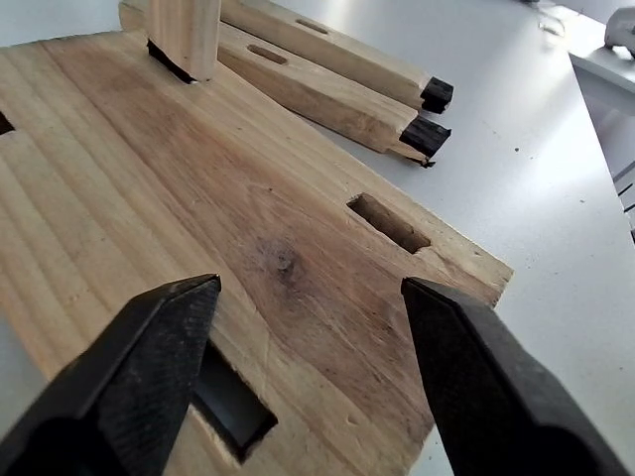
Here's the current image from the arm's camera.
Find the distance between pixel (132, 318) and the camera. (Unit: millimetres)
I'd estimate 63 millimetres.

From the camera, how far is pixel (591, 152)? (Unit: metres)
I'd say 0.285 metres.

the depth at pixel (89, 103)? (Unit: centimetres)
13.5 centimetres from the camera.

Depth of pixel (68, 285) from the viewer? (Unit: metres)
Pixel (68, 285) sits about 0.091 metres away.

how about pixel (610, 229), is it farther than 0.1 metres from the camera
yes

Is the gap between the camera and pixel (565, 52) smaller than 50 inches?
yes

